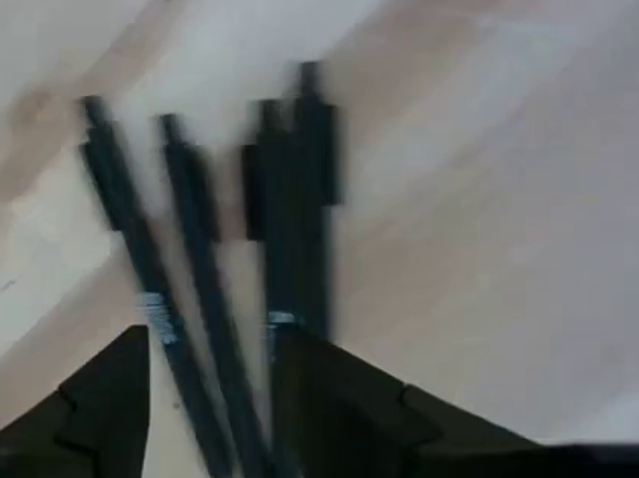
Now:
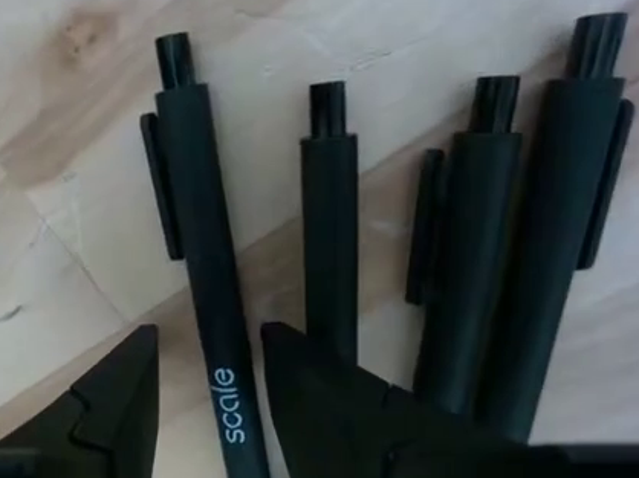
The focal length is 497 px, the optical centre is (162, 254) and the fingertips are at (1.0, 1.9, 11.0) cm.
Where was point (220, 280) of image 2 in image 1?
[143, 240]
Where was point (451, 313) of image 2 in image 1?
[274, 245]
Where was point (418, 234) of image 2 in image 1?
[244, 196]
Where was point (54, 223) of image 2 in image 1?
[28, 221]
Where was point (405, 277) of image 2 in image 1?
[244, 225]
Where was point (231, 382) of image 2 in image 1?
[160, 302]
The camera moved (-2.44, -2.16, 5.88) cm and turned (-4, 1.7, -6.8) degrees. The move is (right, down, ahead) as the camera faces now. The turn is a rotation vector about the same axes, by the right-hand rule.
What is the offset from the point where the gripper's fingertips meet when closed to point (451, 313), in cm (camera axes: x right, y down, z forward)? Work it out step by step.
Same point in image 1: (274, 245)
Lens distortion: small
With the camera's turn undone = (274, 245) rotated by (4, -1.7, 6.8) degrees = (261, 223)
Parallax in x = 261 − 451 = -190 px
Pixels from centre = 261 − 162 = 99 px
Depth = (focal length × move right − pixels from centre × move ahead) / parallax = (497 × (-2.44) − 99 × 5.88) / (-190) = (-1212.68 − 582.12) / (-190) = -1794.8 / (-190) = 9.4 cm
Right of the camera = (x − centre x) × depth / focal length = (451 − 162) × 9.4 / 497 = 5.5 cm
Down from the camera = (y − centre y) × depth / focal length = (313 − 254) × 9.4 / 497 = 1.1 cm
Offset = (right, down, depth) − fingertips = (5.5, 1.1, 9.4) − (1.0, 1.9, 11.0) = (4.5, -0.8, -1.6) cm
Between the fingers? maybe
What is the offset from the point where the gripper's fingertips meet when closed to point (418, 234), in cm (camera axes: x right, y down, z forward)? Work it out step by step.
Same point in image 1: (244, 196)
Lens distortion: small
With the camera's turn undone = (244, 196) rotated by (4, -1.7, 6.8) degrees = (238, 170)
Parallax in x = 238 − 418 = -180 px
Pixels from centre = 238 − 162 = 76 px
Depth = (focal length × move right − pixels from centre × move ahead) / parallax = (497 × (-2.44) − 76 × 5.88) / (-180) = (-1212.68 − 446.88) / (-180) = -1659.56 / (-180) = 9.2 cm
Right of the camera = (x − centre x) × depth / focal length = (418 − 162) × 9.2 / 497 = 4.7 cm
Down from the camera = (y − centre y) × depth / focal length = (234 − 254) × 9.2 / 497 = -0.4 cm
Offset = (right, down, depth) − fingertips = (4.7, -0.4, 9.2) − (1.0, 1.9, 11.0) = (3.7, -2.3, -1.8) cm
Between the fingers? no
